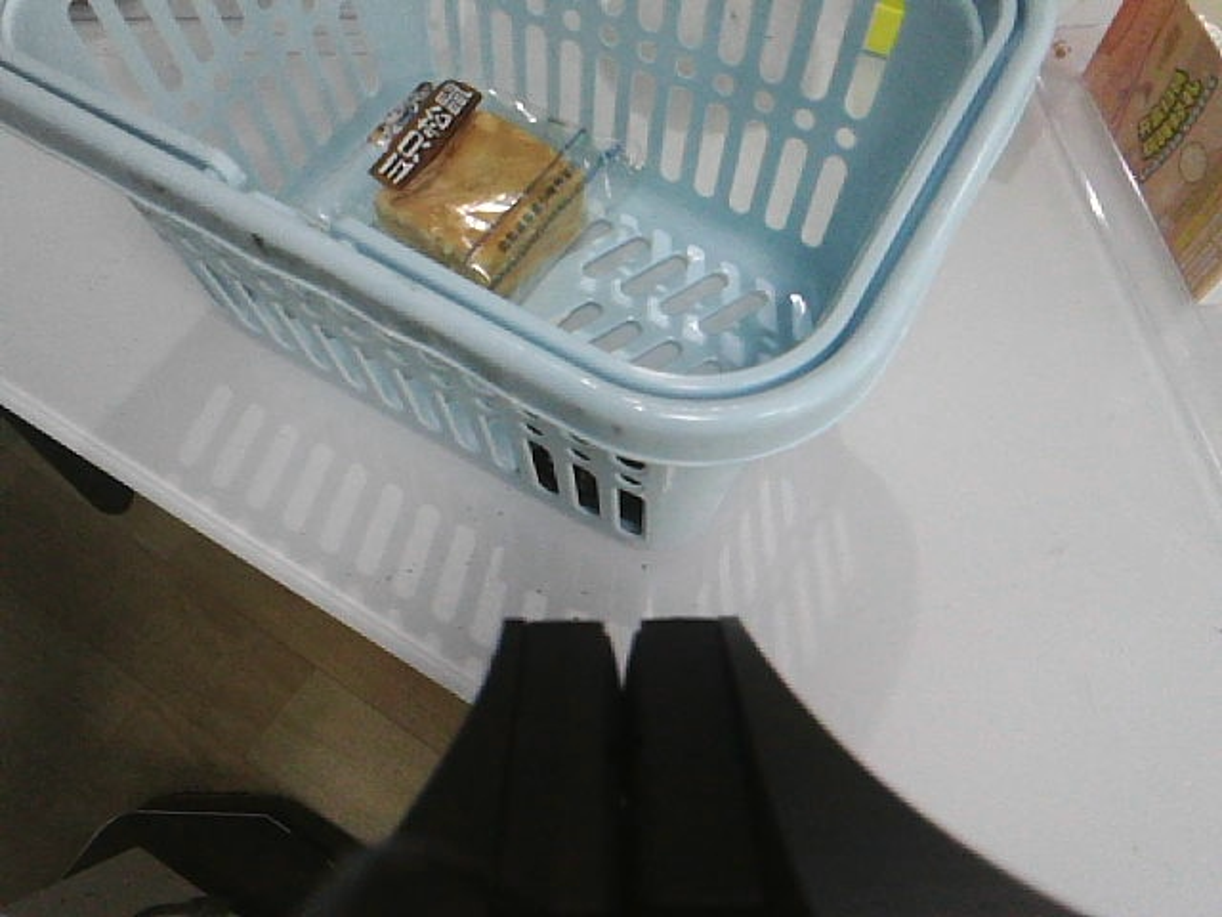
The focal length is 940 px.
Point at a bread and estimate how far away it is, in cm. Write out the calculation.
Position in the image: (493, 209)
Edge pixels: (433, 159), (555, 257)
Size in pixels = √((555 - 433)² + (257 - 159)²) = 156 px
Actual size ≈ 7.0 cm
Depth = focal length · actual size / size in pixels = 940 · 7.0 / 156 = 42.2 cm
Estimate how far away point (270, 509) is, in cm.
41.0
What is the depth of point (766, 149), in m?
0.414
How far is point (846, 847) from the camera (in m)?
0.071
